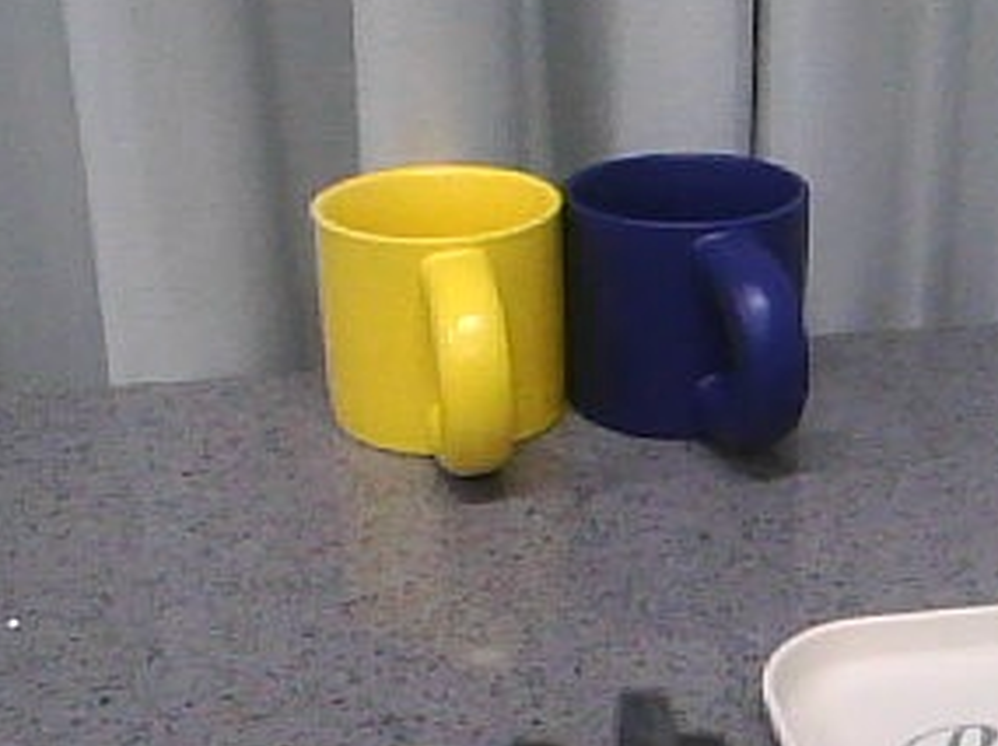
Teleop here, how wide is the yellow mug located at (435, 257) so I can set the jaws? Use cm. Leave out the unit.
8.4
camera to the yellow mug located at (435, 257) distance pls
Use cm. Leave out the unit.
56.6
